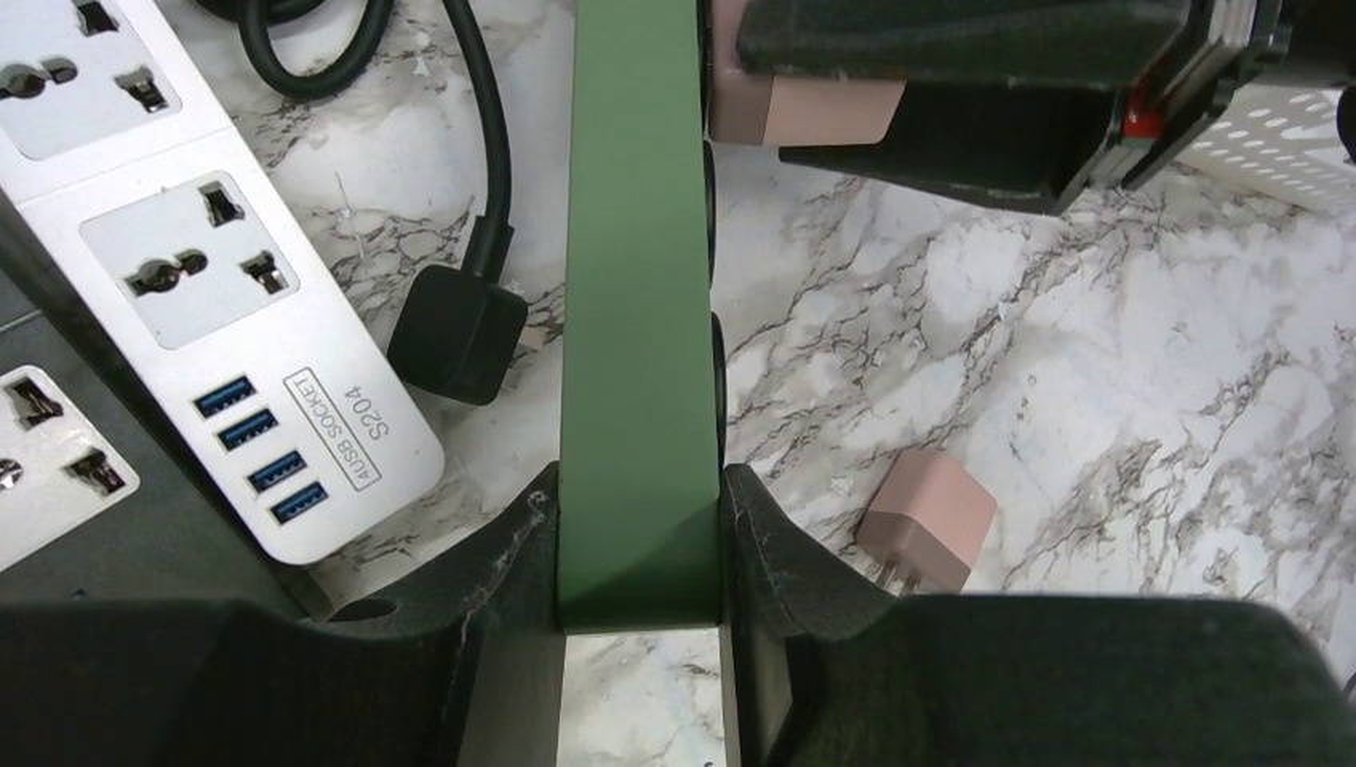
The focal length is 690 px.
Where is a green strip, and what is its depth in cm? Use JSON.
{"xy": [637, 416], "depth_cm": 12.4}
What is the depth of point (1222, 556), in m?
0.383
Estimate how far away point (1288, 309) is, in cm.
42.7
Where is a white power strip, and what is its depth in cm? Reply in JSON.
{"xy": [133, 182], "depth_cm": 16.1}
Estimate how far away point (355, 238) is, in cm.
20.9
